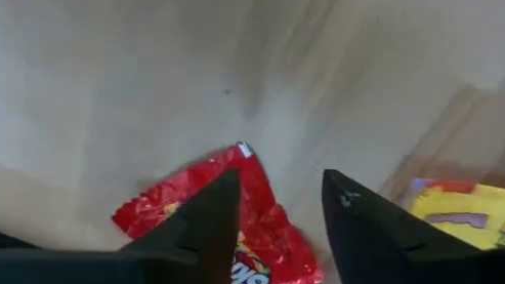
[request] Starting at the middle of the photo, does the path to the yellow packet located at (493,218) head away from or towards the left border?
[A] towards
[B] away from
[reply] [B]
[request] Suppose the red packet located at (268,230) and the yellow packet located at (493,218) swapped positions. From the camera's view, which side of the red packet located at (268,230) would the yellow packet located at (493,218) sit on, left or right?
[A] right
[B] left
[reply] [B]
